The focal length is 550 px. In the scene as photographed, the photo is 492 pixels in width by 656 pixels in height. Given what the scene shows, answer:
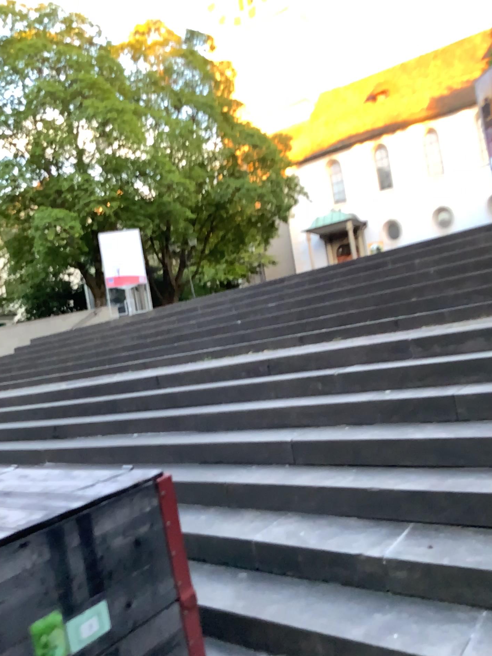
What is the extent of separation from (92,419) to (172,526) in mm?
3266

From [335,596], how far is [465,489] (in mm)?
721

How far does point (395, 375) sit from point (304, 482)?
99cm

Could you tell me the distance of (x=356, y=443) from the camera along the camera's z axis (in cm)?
297

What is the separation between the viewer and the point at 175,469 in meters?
3.57

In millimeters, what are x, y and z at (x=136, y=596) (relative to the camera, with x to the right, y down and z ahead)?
(-334, 817, 1678)

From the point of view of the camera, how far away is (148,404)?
4.73 meters

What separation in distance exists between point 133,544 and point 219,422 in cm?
213

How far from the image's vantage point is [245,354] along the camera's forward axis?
16.3 ft

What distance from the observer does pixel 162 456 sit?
3.89 metres

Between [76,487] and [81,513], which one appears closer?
[81,513]

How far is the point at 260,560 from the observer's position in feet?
8.33

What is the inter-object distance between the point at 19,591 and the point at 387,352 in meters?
2.86

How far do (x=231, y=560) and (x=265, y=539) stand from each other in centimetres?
23

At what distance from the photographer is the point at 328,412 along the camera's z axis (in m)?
3.39

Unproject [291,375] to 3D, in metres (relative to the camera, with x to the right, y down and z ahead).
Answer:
(0.34, 0.36, 4.12)

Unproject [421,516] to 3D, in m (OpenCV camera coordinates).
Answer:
(0.76, 0.81, 2.38)

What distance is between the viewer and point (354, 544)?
7.56 feet

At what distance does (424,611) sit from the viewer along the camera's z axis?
198 cm
